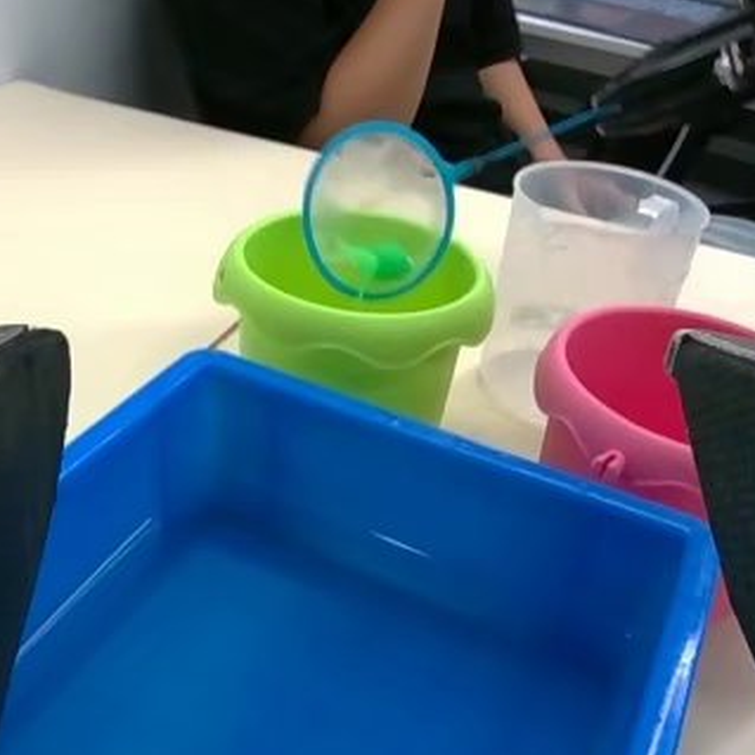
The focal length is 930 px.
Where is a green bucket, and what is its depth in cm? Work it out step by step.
Pixel: (386, 353)
Edge pixels: (226, 255), (475, 345)
Span in pixels = √((475 - 226)² + (345 - 255)²) = 265 px
True span ≈ 10.9 cm
Distance = focal length × true span / span in pixels = 930 × 10.9 / 265 = 38.3 cm
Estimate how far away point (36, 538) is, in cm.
8.7
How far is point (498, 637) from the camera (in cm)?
33.1
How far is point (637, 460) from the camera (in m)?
0.319
